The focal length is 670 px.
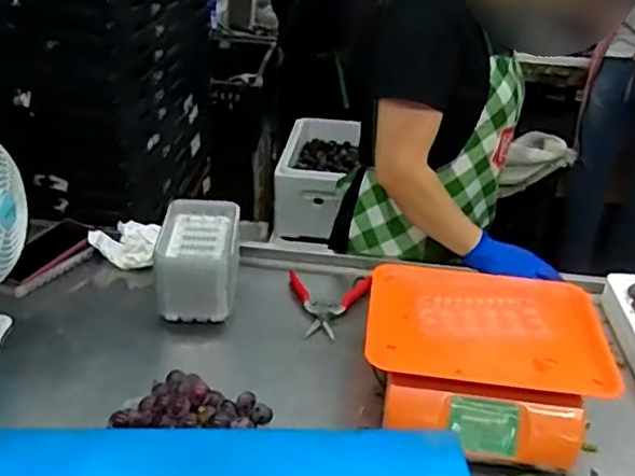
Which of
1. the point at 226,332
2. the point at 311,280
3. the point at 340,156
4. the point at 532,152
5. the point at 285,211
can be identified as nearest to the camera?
the point at 226,332

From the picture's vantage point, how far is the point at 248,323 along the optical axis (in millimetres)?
1064

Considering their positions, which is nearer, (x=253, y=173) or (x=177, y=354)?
(x=177, y=354)

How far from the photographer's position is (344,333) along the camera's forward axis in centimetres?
105.5

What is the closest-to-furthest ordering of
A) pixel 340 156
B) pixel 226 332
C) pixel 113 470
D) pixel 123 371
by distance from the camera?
pixel 113 470 < pixel 123 371 < pixel 226 332 < pixel 340 156

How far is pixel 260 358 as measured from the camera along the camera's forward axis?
98.9 cm

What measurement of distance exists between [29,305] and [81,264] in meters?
0.136

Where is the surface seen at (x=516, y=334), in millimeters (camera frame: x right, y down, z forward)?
(259, 125, 873)

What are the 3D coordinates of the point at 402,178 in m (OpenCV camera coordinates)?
(0.143, -0.101, 1.129)

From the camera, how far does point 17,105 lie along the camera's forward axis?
117.0cm

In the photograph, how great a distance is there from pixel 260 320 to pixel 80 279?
0.351 meters

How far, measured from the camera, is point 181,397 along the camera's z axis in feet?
2.573

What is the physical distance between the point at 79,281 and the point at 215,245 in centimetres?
29.1

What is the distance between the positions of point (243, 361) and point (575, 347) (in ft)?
1.489

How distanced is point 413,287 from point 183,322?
0.362 m

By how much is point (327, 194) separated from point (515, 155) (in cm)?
101.9

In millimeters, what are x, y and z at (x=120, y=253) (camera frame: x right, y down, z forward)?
(-347, 28, 1183)

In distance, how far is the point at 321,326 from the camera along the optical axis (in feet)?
3.499

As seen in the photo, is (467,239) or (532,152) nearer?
(467,239)

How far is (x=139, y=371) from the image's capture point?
3.084ft

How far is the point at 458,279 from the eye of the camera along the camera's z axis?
0.989 metres

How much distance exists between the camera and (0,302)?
3.366ft

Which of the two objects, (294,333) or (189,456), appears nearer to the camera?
(189,456)
